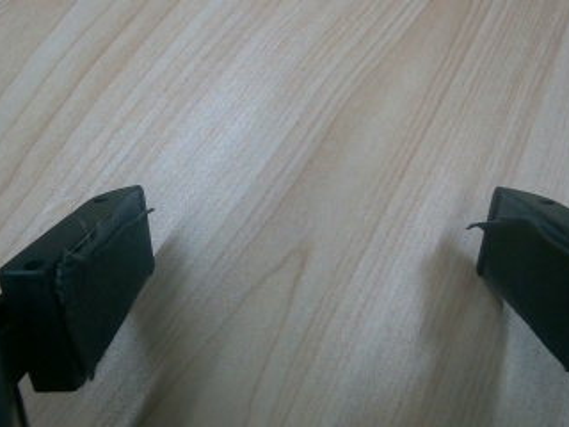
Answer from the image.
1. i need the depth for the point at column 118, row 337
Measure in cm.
9.1
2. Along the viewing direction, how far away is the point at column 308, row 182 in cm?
10.9
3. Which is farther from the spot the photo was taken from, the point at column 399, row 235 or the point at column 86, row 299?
point at column 399, row 235
